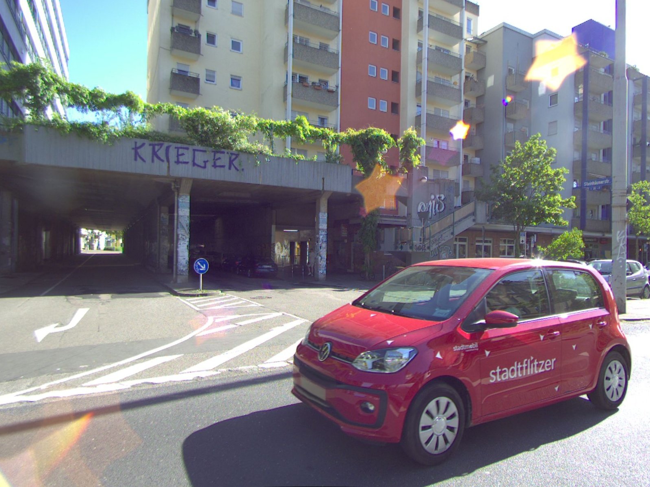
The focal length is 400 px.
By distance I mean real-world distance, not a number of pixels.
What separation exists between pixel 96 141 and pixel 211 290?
308 inches

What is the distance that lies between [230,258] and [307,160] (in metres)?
12.2

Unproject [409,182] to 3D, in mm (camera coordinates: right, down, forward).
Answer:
(5068, -3549, 24297)

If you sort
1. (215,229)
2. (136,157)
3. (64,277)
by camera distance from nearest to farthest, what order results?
1. (136,157)
2. (64,277)
3. (215,229)

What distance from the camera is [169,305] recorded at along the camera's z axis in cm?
1178

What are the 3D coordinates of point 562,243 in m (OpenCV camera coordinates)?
(15.46, -0.02, 26.44)

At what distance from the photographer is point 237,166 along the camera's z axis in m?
19.4

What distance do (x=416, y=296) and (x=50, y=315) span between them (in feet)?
30.4

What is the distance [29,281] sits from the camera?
19.3 meters

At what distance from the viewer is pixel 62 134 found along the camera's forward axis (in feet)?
52.3

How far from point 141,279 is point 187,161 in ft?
22.4

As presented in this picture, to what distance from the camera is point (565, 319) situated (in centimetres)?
375

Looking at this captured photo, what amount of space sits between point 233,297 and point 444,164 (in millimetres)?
29953

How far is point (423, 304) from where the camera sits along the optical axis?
3.99 m

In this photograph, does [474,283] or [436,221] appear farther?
[436,221]

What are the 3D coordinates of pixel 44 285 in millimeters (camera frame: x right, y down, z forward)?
(-12360, 1791, 17330)

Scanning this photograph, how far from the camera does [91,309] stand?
34.7 ft

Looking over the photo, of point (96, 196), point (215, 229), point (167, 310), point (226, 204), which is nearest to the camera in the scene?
point (167, 310)

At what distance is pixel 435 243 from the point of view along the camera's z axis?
82.9ft

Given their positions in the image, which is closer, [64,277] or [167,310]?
[167,310]

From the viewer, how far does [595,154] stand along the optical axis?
42.3 m

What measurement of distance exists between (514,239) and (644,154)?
2817cm
